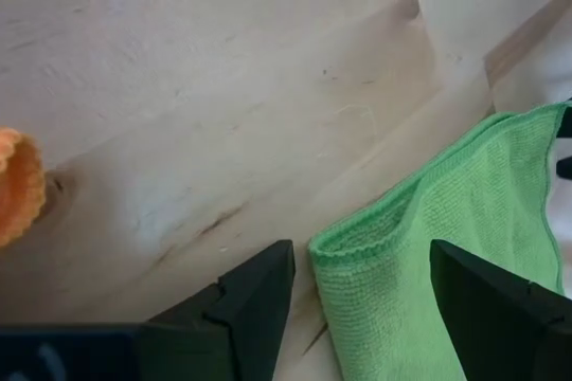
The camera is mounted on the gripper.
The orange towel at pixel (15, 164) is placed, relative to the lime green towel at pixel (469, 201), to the left in this shot.
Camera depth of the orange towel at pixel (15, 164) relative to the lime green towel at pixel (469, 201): closer.
